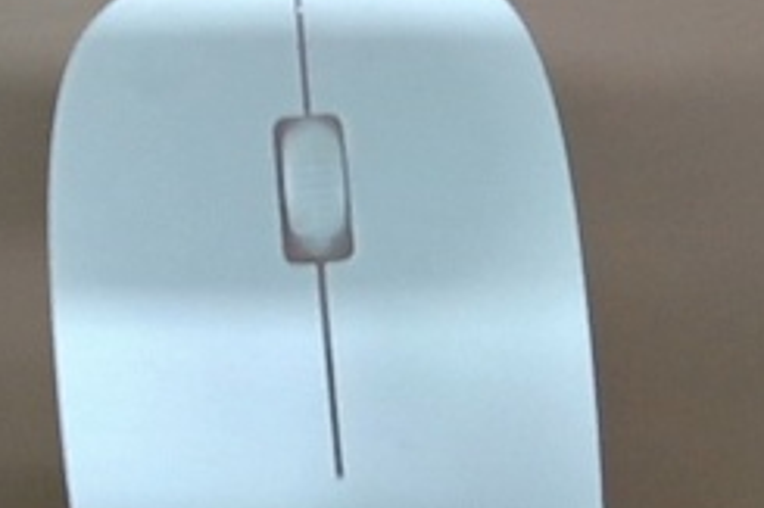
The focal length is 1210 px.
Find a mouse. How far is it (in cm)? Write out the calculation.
Pixel: (322, 310)
Endpoints: (64, 434), (595, 385)
Size in the image = sqrt((595 - 64)^2 + (434 - 385)^2) = 533 px
Actual size ≈ 5.7 cm
Distance from the camera = focal length * actual size / size in the image = 1210 * 5.7 / 533 = 12.9 cm
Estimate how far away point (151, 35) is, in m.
0.13
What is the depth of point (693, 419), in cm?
25.3
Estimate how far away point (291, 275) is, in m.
0.13
